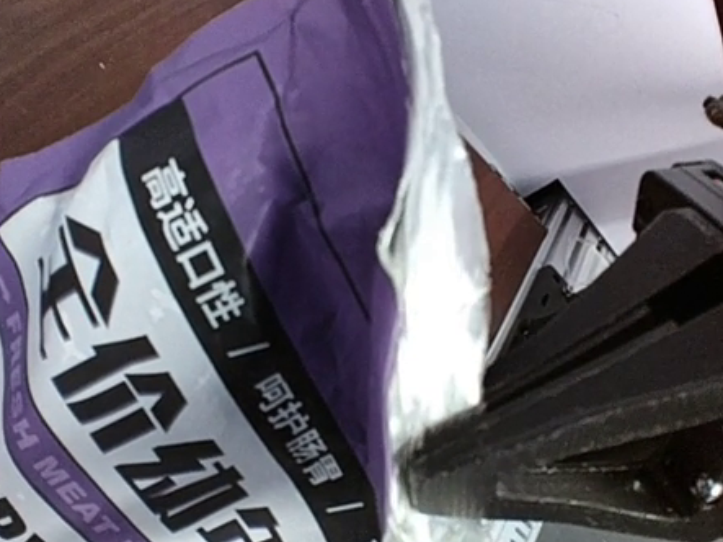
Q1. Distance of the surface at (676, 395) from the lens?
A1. 7.6 cm

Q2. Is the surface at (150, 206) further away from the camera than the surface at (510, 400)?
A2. yes

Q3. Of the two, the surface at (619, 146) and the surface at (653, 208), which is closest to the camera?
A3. the surface at (653, 208)

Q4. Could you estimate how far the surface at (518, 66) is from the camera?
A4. 52.9 cm

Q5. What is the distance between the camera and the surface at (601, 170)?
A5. 55.5 cm

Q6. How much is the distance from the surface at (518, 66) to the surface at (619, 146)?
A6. 13.6 cm

